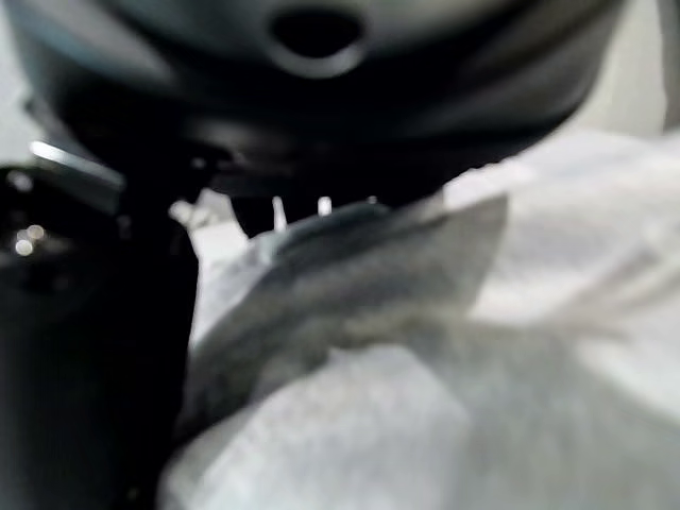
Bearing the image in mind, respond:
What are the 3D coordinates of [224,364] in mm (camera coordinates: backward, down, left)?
(-82, 25, 29)

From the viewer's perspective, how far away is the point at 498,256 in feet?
0.311

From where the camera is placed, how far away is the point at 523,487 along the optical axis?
6.1 centimetres

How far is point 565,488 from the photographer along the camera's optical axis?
0.195 ft

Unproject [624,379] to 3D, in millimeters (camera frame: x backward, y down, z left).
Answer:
(-70, 25, -62)

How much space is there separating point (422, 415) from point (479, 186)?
11.5cm

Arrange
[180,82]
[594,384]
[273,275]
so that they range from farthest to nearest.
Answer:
[273,275] → [594,384] → [180,82]

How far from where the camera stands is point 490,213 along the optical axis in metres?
0.104

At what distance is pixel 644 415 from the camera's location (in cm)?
6.4

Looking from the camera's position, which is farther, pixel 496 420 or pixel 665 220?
pixel 665 220

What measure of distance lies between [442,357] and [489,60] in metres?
0.061

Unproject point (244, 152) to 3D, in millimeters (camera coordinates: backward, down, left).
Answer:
(-61, -22, 18)

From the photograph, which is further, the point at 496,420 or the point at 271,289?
the point at 271,289

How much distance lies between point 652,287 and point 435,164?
2.68 inches

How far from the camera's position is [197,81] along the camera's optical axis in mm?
49

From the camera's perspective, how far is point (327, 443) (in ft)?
0.219

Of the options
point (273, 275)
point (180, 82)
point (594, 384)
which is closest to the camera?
point (180, 82)

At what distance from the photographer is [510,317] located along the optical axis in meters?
0.083

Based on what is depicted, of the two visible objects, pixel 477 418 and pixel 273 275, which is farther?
pixel 273 275

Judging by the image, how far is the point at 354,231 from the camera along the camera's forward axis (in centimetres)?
10.5

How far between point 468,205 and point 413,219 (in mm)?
19

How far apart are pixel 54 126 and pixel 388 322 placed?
0.261 feet

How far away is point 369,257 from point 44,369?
2.94 inches
